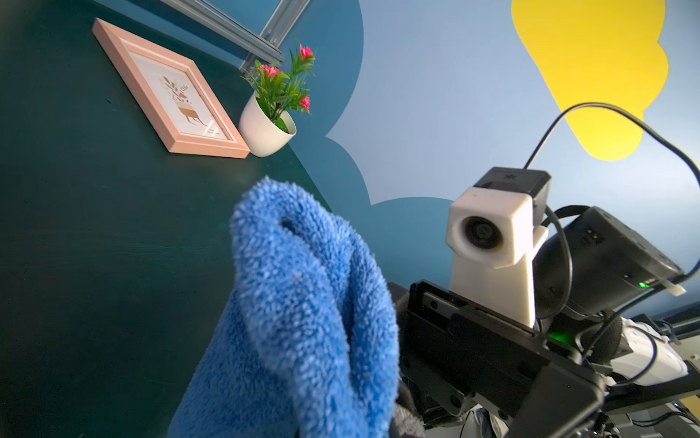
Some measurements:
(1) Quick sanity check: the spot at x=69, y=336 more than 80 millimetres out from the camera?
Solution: yes
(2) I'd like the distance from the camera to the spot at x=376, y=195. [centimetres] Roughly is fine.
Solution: I'd estimate 58 centimetres.
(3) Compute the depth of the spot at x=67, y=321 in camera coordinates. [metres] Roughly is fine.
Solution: I'd estimate 0.18 metres.
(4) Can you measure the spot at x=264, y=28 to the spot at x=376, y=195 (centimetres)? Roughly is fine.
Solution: Straight line: 43 centimetres.
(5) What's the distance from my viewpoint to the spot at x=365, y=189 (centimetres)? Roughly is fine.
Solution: The camera is 59 centimetres from the spot at x=365, y=189.
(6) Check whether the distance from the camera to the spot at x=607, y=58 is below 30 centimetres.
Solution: no
